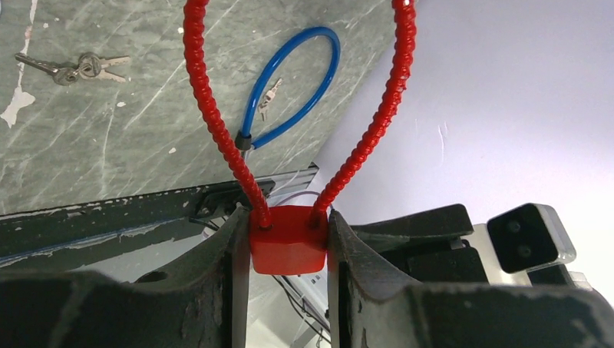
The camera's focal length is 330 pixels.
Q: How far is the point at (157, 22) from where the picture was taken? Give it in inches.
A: 12.0
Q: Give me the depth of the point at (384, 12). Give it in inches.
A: 23.5
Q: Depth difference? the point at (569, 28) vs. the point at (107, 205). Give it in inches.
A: 7.4
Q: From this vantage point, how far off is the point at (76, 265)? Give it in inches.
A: 17.1
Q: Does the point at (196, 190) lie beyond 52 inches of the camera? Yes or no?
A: No.
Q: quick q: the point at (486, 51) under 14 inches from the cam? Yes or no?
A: No.
